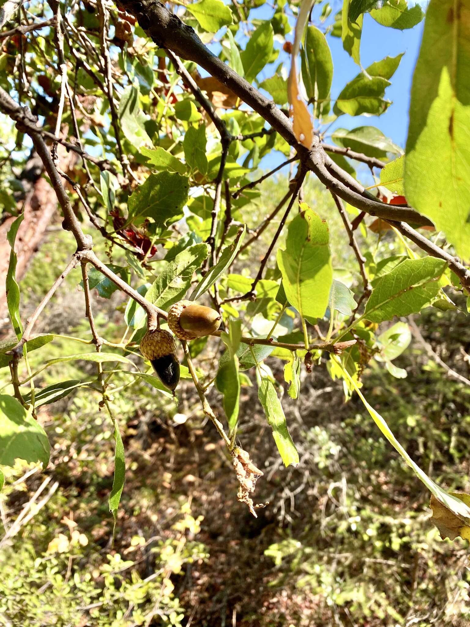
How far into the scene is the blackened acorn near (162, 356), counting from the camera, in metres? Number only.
0.256

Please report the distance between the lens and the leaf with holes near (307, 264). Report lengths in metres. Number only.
0.220

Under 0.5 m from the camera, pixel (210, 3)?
Yes.

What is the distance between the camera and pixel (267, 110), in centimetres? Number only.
25.4

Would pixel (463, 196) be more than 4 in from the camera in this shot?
Yes.

